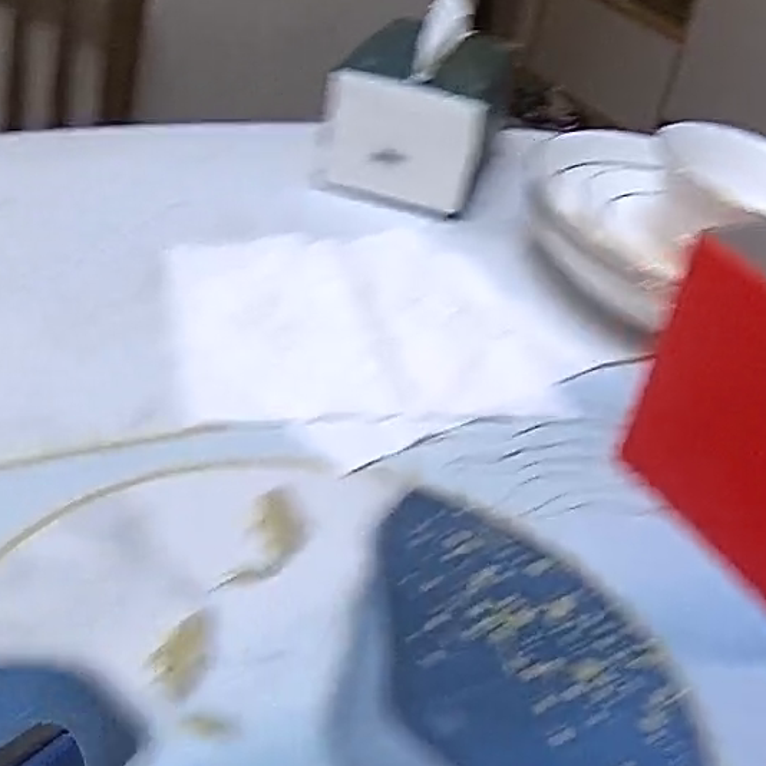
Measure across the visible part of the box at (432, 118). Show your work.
Real span ~ 9.5 cm
Opposite edges: (329, 94), (496, 133)
Apparent span = sqrt((496 - 329)**2 + (133 - 94)**2) = 171 px
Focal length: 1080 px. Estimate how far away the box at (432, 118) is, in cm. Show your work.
Depth = focal length * real span / apparent span = 1080 * 9.5 / 171 = 60.0 cm
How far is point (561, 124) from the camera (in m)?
2.88
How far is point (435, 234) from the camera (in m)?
0.58
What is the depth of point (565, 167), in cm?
57.5
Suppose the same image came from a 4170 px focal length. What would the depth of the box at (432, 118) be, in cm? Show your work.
Depth = focal length * real span / apparent span = 4170 * 9.5 / 171 = 231.7 cm
